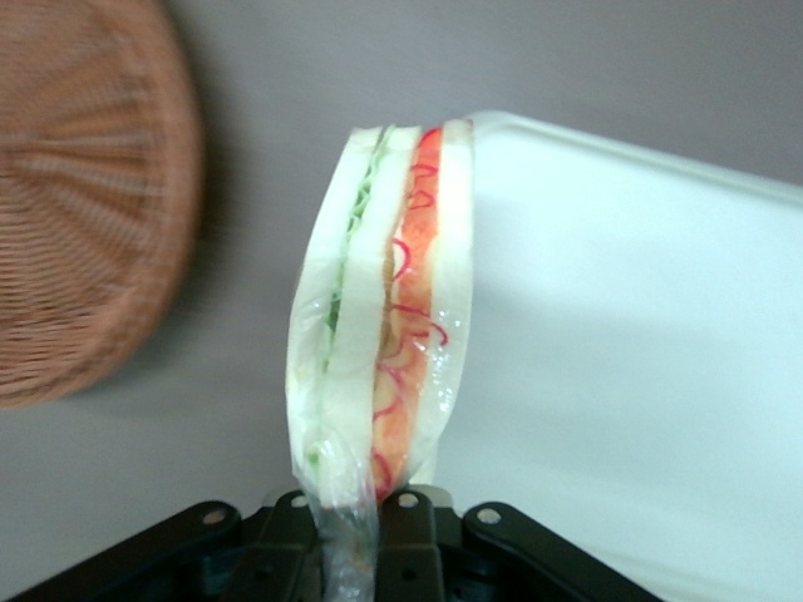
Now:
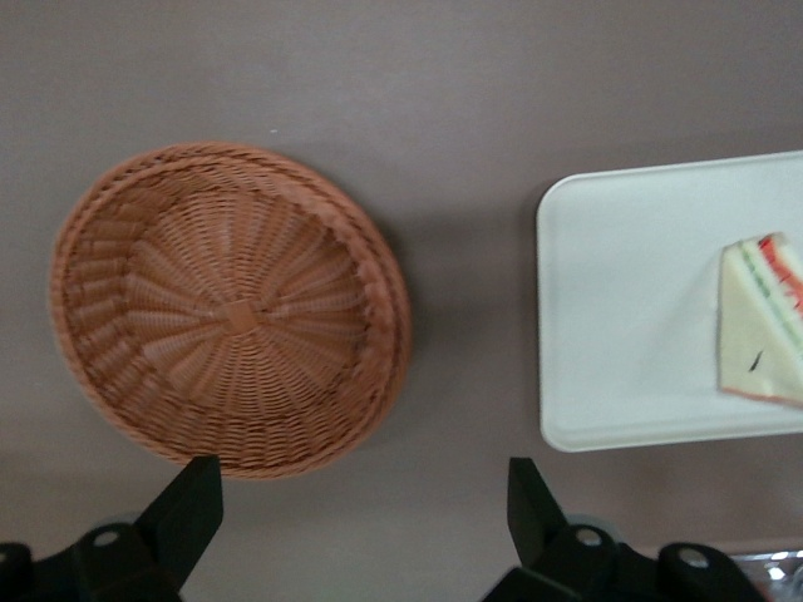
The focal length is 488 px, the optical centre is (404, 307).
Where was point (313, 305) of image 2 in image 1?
[83, 174]
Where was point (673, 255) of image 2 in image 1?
[611, 291]
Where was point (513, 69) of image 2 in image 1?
out of view
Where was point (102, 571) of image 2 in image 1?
on the gripper
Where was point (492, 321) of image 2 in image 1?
hidden
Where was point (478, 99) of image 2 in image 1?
out of view
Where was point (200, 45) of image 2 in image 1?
out of view
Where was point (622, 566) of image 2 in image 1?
on the gripper
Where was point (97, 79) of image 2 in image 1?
out of view
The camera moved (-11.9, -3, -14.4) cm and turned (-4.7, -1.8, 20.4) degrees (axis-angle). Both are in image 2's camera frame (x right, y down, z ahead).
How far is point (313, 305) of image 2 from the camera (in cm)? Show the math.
Same point in image 1: (83, 174)
Lens distortion: small
With the camera's turn undone = (83, 174) rotated by (4.7, 1.8, -20.4) degrees = (67, 253)
Parallax in x = 67 - 313 = -246 px
Pixels from centre = 67 - 404 = -337 px
Depth = (focal length · move right - pixels from centre · move ahead) / parallax = (488 · (-11.9) - (-337) · (-14.4)) / (-246) = (-5807.2 - 4852.8) / (-246) = -10660 / (-246) = 43.3 cm
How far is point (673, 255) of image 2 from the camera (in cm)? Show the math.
Same point in image 1: (611, 291)
Lens distortion: small
With the camera's turn undone = (611, 291) rotated by (4.7, 1.8, -20.4) degrees = (605, 175)
Parallax in y = 175 - 255 = -80 px
Pixels from centre = 175 - 307 = -132 px
Depth = (focal length · move down - pixels from centre · move ahead) / parallax = (488 · (-3) - (-132) · (-14.4)) / (-80) = (-1464 - 1900.8) / (-80) = -3364.8 / (-80) = 42.1 cm
